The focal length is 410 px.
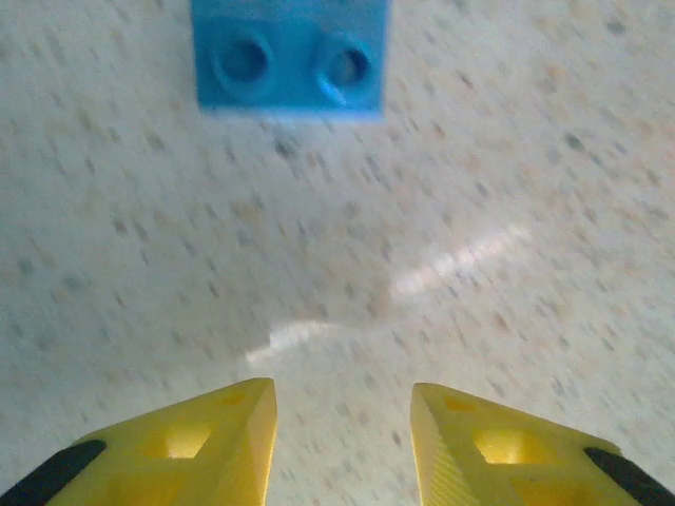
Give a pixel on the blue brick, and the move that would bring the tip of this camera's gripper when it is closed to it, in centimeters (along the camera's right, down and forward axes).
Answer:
(289, 53), offset (-0.9, -6.7, -2.6)

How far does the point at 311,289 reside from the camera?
0.102m

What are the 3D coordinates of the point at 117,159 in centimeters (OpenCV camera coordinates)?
(-4.5, -1.9, 8.4)

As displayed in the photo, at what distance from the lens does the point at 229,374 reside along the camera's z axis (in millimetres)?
106

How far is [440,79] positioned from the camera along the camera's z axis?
9.1 cm

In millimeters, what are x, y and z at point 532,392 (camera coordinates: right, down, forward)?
(62, 45, 130)

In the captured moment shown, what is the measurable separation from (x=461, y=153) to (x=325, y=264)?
4.2 cm

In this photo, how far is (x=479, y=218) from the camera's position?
0.105 metres

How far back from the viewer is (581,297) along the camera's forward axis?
0.395 ft

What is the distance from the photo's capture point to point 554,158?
0.103m

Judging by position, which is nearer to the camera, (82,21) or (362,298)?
(82,21)

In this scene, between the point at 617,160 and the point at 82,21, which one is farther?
the point at 617,160

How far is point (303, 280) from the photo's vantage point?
3.98 inches

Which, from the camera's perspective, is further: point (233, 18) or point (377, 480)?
point (377, 480)

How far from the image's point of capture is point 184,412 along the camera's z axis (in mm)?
73

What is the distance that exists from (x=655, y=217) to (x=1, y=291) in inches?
6.57

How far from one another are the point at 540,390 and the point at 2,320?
14.8 centimetres

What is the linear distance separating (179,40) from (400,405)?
0.108 metres
